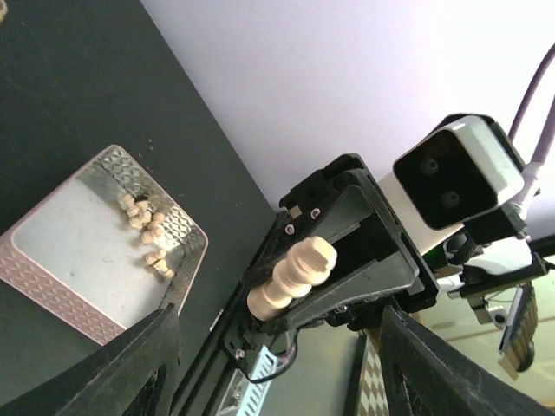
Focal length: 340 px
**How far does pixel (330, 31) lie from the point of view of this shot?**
Roughly 63.0 centimetres from the viewpoint.

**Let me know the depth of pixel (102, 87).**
47.1 centimetres.

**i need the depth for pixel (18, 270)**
It's about 27.5 centimetres away.

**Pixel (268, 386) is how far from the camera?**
Approximately 52.1 centimetres.

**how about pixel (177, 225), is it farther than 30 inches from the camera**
nope

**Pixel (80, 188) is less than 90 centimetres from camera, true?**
yep

